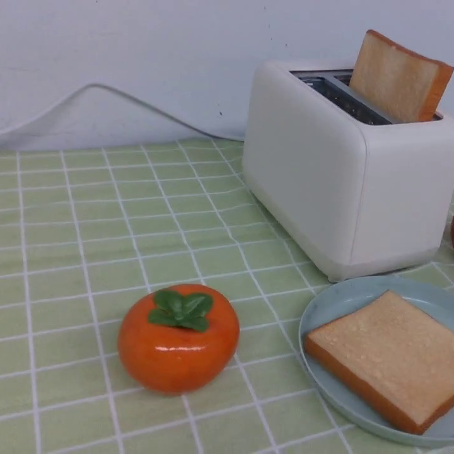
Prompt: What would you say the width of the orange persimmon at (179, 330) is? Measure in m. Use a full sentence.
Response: The real-world width of the orange persimmon at (179, 330) is close to 0.088 m.

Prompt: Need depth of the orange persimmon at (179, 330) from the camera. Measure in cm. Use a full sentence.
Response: Relative to the camera, the orange persimmon at (179, 330) sits at a depth of 40.1 cm.

